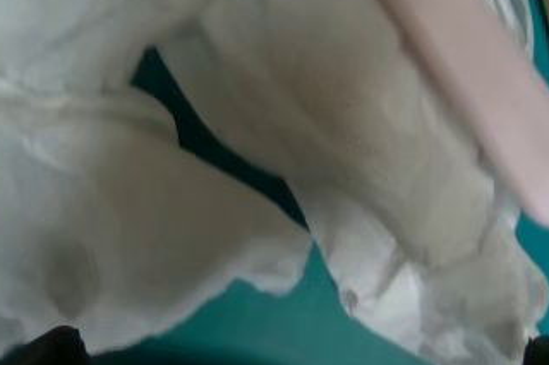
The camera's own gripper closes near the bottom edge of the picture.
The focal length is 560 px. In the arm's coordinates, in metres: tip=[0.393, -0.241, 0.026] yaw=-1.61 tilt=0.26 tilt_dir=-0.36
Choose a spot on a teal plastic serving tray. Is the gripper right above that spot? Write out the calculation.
Teal plastic serving tray: pixel (273, 357)
Where the gripper would land: (293, 290)
Gap right in the picture ≈ -0.004 m
Gap up in the picture ≈ -0.018 m
Picture right, in the arm's axes = (cos(yaw), sin(yaw)) = (cos(-1.61), sin(-1.61)) = (-0.039, -0.999)
Picture up, in the arm's axes = (-sin(yaw), cos(yaw)) = (0.999, -0.039)
Move = gap right * picture right + gap up * picture up = -0.004 * (-0.039, -0.999) + (-0.018) * (0.999, -0.039) = (-0.018, 0.005) m
Target = tip + move = (0.393, -0.241) + (-0.018, 0.005) = (0.375, -0.236) m
Distance to move = sqrt((-0.018)^2 + 0.005^2) = 0.019 m
Lined up (within 0.02 m)? 0.019 < 0.02, so yes
